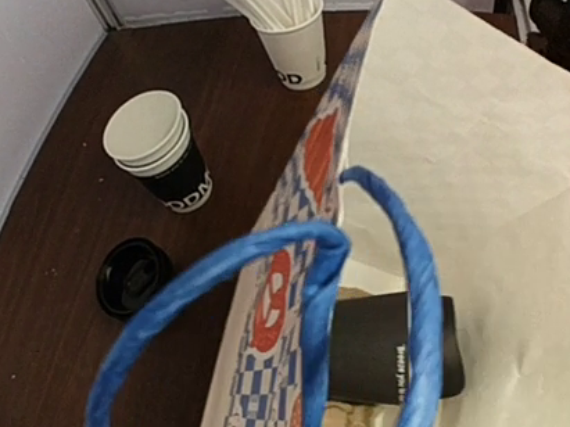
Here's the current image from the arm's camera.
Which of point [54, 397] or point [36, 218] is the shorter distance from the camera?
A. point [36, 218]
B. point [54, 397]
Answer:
B
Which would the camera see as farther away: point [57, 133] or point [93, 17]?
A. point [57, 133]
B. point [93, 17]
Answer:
B
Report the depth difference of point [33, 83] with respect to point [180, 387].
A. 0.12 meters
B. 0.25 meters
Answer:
B
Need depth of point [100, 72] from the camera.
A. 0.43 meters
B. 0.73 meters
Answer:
B
